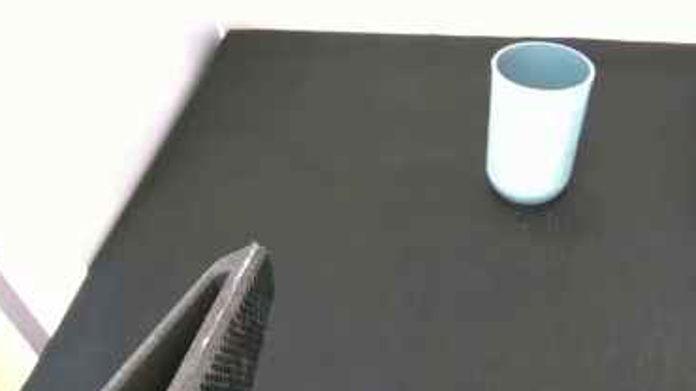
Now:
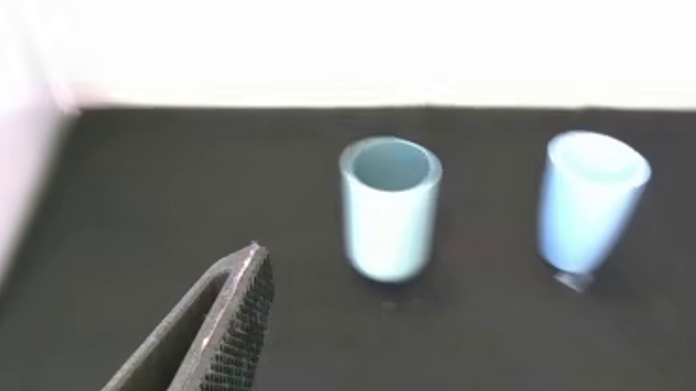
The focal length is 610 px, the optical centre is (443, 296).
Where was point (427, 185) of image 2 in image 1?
[580, 88]
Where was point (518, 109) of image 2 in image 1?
[676, 47]
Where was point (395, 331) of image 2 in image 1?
[528, 253]
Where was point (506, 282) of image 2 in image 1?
[656, 216]
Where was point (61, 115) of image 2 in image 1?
[215, 37]
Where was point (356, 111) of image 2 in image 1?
[499, 43]
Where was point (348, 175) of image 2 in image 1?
[494, 74]
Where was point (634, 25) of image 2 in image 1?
out of view
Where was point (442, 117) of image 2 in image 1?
[592, 51]
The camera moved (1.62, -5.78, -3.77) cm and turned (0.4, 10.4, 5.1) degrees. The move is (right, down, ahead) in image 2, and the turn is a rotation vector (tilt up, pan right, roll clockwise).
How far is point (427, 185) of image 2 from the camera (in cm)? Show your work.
Same point in image 1: (580, 88)
Lens distortion: small
Without the rotation = (580, 88) rotated by (-0.4, -10.4, -5.1) degrees = (449, 91)
Disparity in y = 91 − 185 = -94 px
Pixels from centre = 91 − 296 = -205 px
Depth = (focal length × move down − pixels from centre × move ahead) ÷ disparity = (610 × (-5.78) − (-205) × (-3.77)) ÷ (-94) = (-3525.8 − 772.85) ÷ (-94) = -4298.65 ÷ (-94) = 45.7 cm
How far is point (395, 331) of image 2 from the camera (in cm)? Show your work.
Same point in image 1: (528, 253)
Lens distortion: small
Without the rotation = (528, 253) rotated by (-0.4, -10.4, -5.1) degrees = (413, 255)
Disparity in y = 255 − 331 = -76 px
Pixels from centre = 255 − 296 = -41 px
Depth = (focal length × move down − pixels from centre × move ahead) ÷ disparity = (610 × (-5.78) − (-41) × (-3.77)) ÷ (-76) = (-3525.8 − 154.57) ÷ (-76) = -3680.37 ÷ (-76) = 48.4 cm
